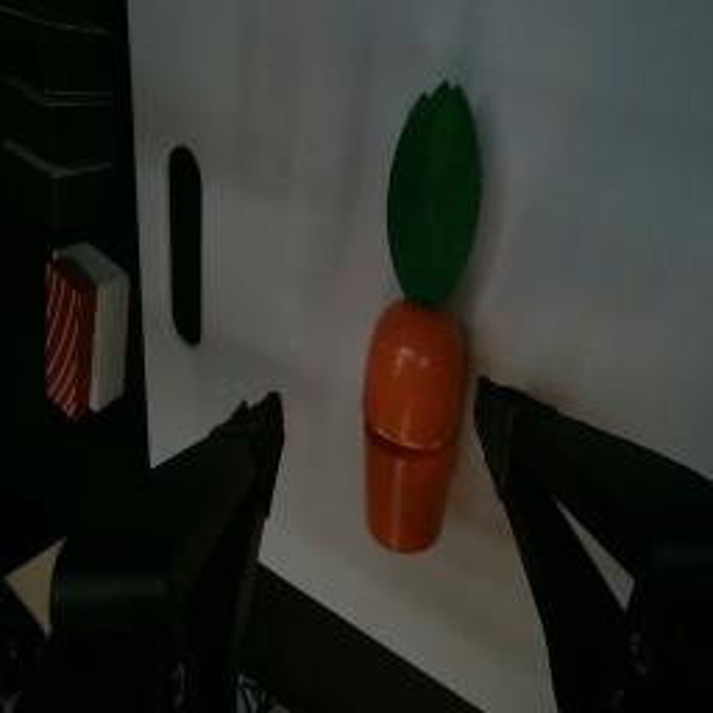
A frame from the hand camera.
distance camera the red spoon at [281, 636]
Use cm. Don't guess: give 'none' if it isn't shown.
none

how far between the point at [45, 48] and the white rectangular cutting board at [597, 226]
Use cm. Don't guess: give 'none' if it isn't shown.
24.4

